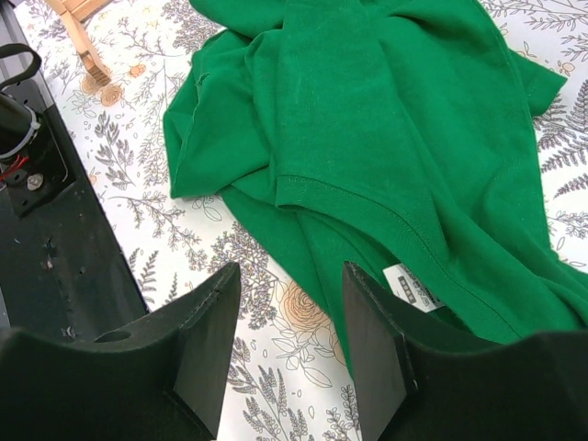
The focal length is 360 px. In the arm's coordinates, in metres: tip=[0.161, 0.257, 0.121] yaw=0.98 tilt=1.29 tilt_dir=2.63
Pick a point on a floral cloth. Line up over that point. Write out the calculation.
Floral cloth: at (290, 392)
Going straight down, the gripper lands at: (329, 306)
Error right in the picture: about -0.033 m
Error up in the picture: about -0.049 m
Picture right, in the arm's axes = (cos(yaw), sin(yaw)) = (cos(0.98), sin(0.98)) = (0.557, 0.830)
Picture up, in the arm's axes = (-sin(yaw), cos(yaw)) = (-0.830, 0.557)
Move = error right * picture right + error up * picture up = -0.033 * (0.557, 0.830) + (-0.049) * (-0.830, 0.557) = (0.022, -0.055) m
Goal = tip + move = (0.161, 0.257) + (0.022, -0.055) = (0.183, 0.202) m
Length of the move = sqrt(0.022^2 + (-0.055)^2) = 0.059 m
Already lined up (within 0.02 m)? 0.059 >= 0.02, so no
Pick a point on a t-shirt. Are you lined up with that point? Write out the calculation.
T-shirt: at (360, 130)
Going straight down, the gripper lands at: (329, 306)
Error right in the picture: about 0.029 m
Error up in the picture: about 0.105 m
Picture right, in the arm's axes = (cos(yaw), sin(yaw)) = (cos(0.98), sin(0.98)) = (0.557, 0.830)
Picture up, in the arm's axes = (-sin(yaw), cos(yaw)) = (-0.830, 0.557)
Move = error right * picture right + error up * picture up = 0.029 * (0.557, 0.830) + 0.105 * (-0.830, 0.557) = (-0.071, 0.083) m
Goal = tip + move = (0.161, 0.257) + (-0.071, 0.083) = (0.090, 0.340) m
Length of the move = sqrt((-0.071)^2 + 0.083^2) = 0.109 m
Lined up (within 0.02 m)? 0.109 >= 0.02, so no
